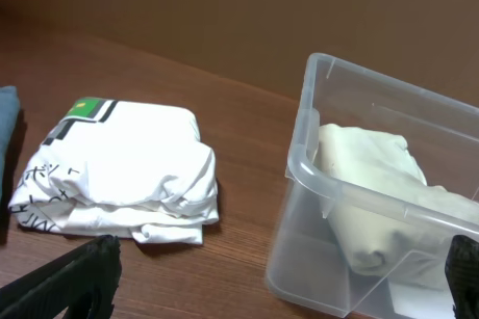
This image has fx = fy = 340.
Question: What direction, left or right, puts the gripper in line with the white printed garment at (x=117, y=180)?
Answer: left

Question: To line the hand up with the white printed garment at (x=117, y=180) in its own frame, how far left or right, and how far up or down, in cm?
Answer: left 14.4cm / down 9.0cm

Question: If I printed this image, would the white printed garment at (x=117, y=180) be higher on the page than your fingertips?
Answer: yes

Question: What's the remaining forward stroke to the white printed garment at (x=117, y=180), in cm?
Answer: 16.8cm

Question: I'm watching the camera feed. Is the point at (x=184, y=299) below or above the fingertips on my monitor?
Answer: below

